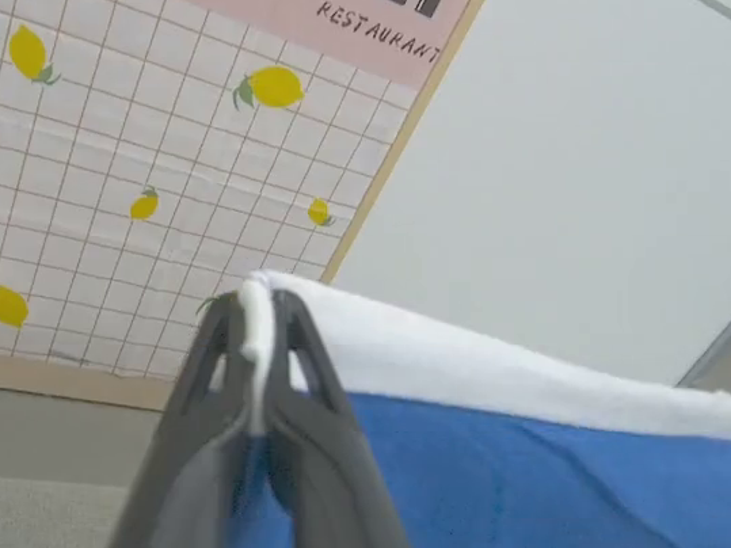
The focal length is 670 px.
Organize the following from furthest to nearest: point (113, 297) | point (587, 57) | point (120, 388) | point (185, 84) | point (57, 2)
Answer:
point (587, 57)
point (120, 388)
point (113, 297)
point (185, 84)
point (57, 2)

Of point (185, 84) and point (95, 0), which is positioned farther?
point (185, 84)

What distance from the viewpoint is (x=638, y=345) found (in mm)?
1656

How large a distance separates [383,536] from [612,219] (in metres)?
1.405

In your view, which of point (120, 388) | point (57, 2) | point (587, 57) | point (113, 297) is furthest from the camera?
point (587, 57)

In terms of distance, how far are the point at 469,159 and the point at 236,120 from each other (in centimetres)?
50.8

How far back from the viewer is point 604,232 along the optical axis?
1400 millimetres

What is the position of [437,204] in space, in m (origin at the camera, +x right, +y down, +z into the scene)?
(0.121, -0.125, 1.204)

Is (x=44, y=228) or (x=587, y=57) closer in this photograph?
(x=44, y=228)

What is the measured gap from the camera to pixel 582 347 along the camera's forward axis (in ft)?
5.206

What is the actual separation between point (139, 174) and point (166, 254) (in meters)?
0.124

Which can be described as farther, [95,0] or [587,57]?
[587,57]

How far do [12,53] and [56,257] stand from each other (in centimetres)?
26.4

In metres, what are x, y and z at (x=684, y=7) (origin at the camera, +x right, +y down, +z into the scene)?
(0.506, -0.432, 1.165)

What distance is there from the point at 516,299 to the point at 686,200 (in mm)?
380

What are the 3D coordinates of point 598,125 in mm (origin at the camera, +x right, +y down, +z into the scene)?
(396, -260, 1238)

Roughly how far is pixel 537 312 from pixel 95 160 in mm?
1005

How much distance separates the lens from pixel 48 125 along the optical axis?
2.290 ft

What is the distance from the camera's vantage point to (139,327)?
2.958 feet

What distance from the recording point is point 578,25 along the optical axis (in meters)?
1.105

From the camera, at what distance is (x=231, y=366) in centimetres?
9.0

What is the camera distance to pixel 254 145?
32.05 inches

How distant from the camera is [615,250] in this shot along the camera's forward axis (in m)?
1.441
